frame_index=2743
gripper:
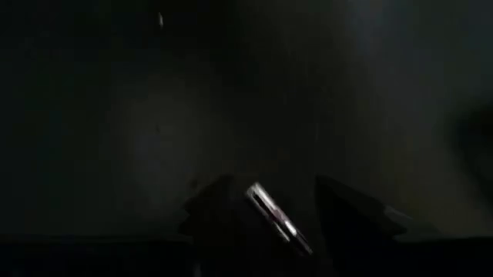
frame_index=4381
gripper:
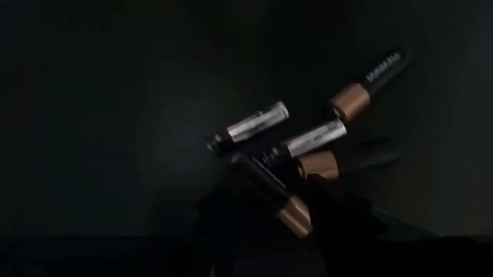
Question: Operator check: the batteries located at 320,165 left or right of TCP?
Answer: Right.

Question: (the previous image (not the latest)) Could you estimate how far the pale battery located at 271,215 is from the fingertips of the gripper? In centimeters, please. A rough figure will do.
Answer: 3 centimetres.

